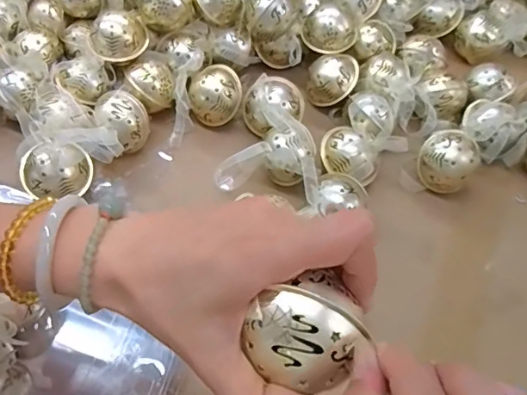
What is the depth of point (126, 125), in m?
0.474
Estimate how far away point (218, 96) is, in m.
0.508
